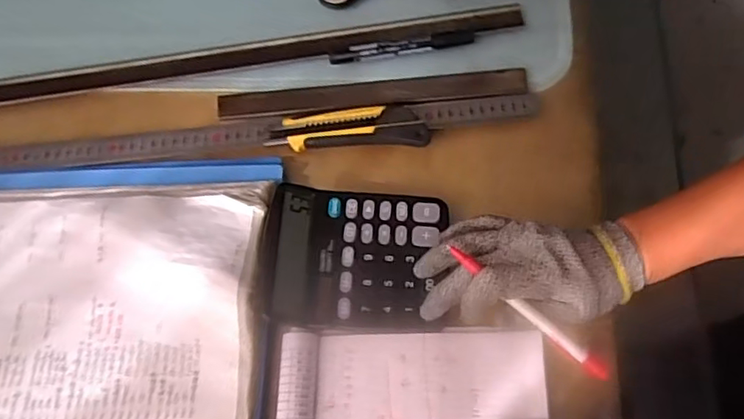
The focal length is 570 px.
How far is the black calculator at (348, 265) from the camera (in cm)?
45.5
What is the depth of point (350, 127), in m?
0.506
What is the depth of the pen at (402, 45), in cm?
55.1
